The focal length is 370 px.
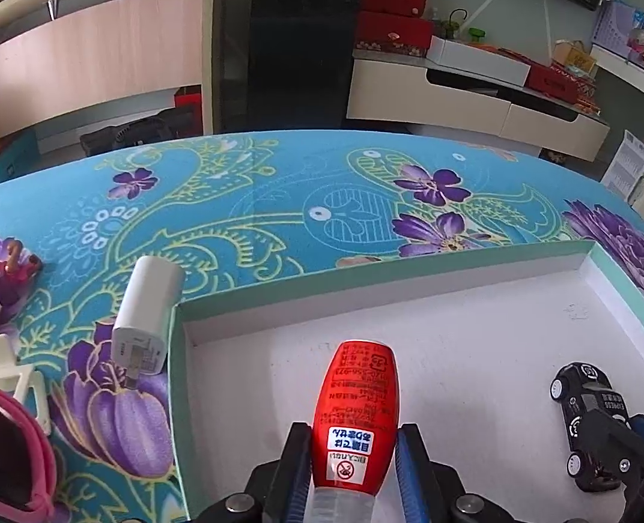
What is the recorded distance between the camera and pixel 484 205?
293mm

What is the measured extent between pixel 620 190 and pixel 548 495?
5.930 ft

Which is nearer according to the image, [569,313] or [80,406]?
[80,406]

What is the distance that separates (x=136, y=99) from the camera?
1292mm

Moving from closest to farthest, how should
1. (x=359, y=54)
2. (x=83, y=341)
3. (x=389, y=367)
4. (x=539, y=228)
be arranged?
(x=389, y=367), (x=83, y=341), (x=539, y=228), (x=359, y=54)

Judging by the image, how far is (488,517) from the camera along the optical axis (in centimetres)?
6.1

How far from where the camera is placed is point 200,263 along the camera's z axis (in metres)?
0.220

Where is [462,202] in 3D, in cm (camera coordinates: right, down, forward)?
(11.5, -5.3, 29.2)

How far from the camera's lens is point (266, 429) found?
0.146 m

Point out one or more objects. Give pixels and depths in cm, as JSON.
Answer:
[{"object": "red bottle", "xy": [355, 394], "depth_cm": 11.0}, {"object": "white charger", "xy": [144, 322], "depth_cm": 14.5}, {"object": "tray", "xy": [643, 298], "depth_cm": 19.0}]

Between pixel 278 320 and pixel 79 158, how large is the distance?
1.494 m

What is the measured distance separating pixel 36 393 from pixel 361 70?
1245mm

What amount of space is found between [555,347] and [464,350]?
0.066 metres

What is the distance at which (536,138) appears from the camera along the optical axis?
1391 millimetres

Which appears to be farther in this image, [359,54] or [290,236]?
[359,54]

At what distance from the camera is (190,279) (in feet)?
0.693

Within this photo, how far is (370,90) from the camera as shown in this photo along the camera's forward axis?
118.4 cm

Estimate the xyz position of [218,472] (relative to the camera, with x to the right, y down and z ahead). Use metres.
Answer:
(-0.045, 0.084, 0.129)
